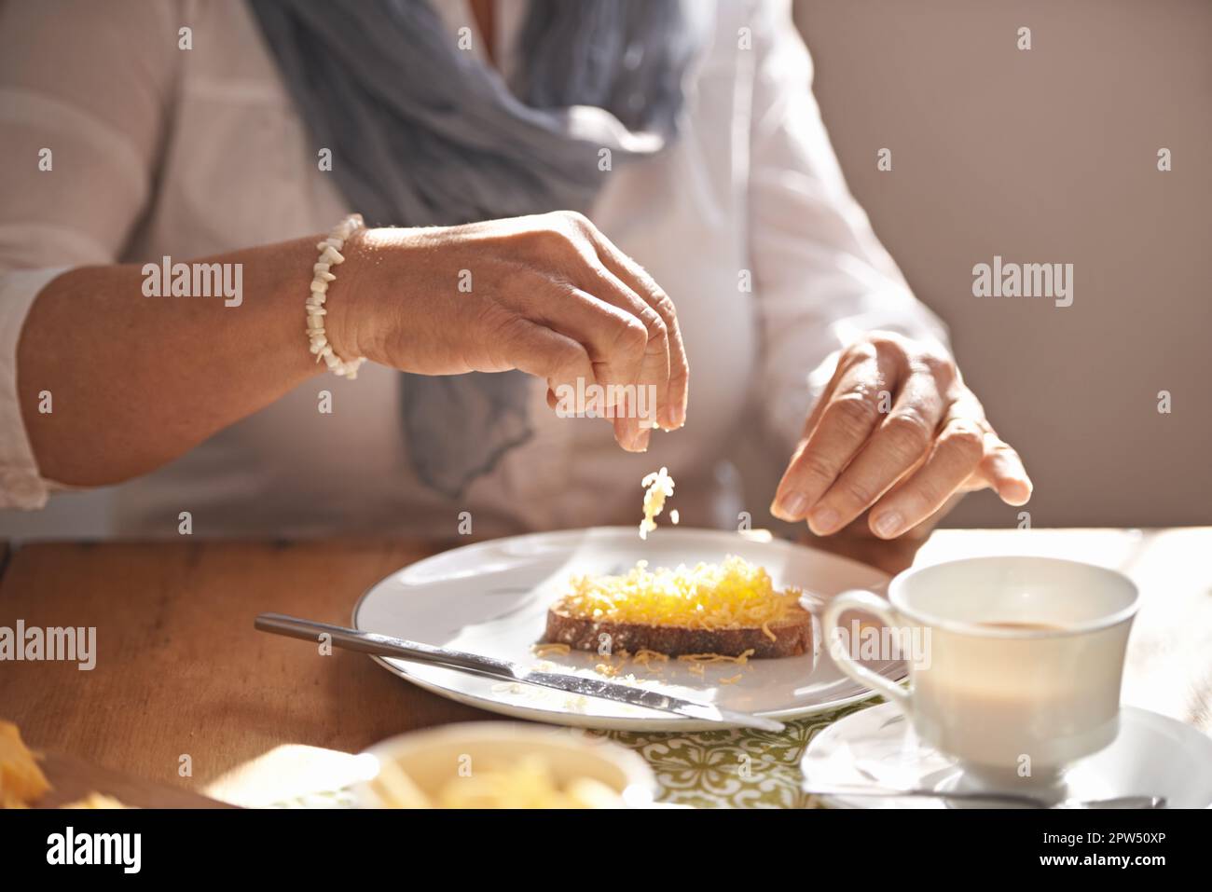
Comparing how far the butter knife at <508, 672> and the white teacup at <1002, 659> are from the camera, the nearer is the white teacup.
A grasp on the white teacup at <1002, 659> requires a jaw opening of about 0.083 metres.
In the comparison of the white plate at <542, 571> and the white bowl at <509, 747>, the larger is the white plate.
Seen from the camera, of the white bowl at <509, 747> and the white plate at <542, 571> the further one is the white plate.
